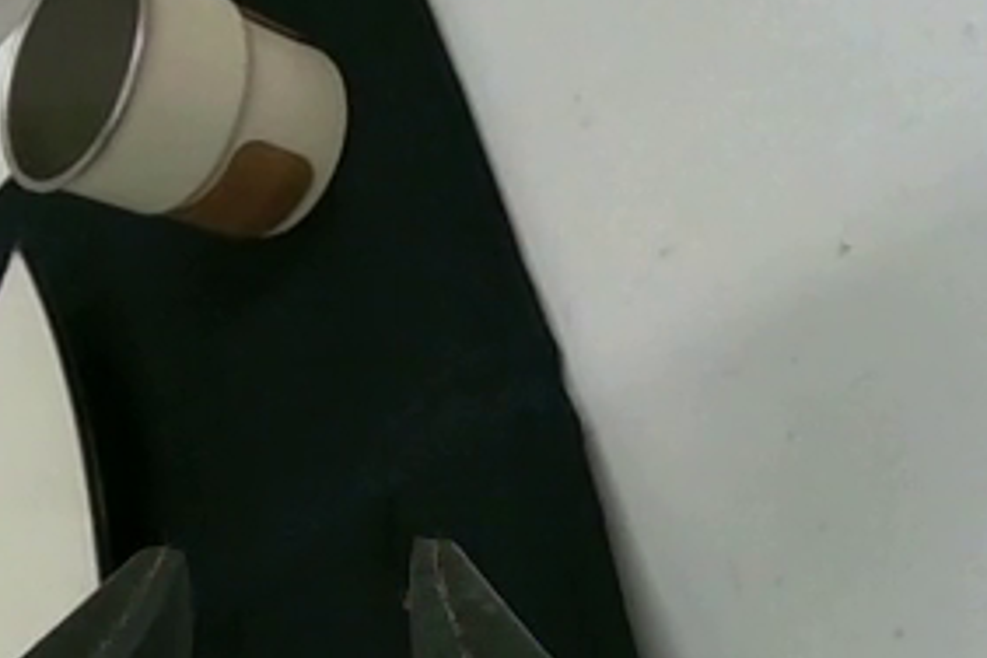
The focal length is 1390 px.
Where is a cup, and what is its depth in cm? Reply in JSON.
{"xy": [155, 103], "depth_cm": 37.9}
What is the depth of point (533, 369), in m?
0.36
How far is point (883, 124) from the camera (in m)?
0.31
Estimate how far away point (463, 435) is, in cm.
36.7
